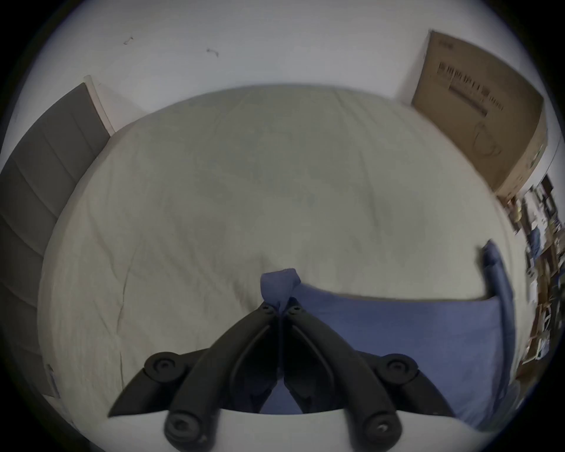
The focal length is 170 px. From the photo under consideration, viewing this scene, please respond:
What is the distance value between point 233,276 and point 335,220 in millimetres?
116

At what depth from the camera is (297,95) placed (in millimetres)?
388

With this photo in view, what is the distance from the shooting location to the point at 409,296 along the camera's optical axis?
0.129m

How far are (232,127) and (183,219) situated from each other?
0.210m

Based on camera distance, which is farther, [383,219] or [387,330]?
[383,219]

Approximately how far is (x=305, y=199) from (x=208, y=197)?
115 millimetres

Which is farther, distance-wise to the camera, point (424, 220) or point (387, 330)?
point (424, 220)

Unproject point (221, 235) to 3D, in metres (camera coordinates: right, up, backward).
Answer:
(-0.062, -0.009, -0.161)

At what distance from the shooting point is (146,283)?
13.0cm

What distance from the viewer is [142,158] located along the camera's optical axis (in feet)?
0.812

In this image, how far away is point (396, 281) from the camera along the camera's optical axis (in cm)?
13.7

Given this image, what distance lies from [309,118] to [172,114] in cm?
43.9

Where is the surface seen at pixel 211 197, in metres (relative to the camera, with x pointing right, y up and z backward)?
(-0.084, 0.034, -0.185)

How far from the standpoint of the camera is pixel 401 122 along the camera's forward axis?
346 mm

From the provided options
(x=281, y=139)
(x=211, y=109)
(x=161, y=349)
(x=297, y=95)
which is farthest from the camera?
(x=297, y=95)

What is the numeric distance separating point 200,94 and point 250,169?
60.2cm

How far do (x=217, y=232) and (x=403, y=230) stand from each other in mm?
211

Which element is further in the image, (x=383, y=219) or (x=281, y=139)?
(x=281, y=139)

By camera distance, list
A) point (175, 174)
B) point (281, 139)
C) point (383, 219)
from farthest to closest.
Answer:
point (281, 139) → point (175, 174) → point (383, 219)

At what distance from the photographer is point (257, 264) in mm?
147

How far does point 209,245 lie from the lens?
0.155 meters

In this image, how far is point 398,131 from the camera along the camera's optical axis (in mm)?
307

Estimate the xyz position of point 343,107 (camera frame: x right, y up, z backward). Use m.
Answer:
(0.160, 0.312, -0.348)
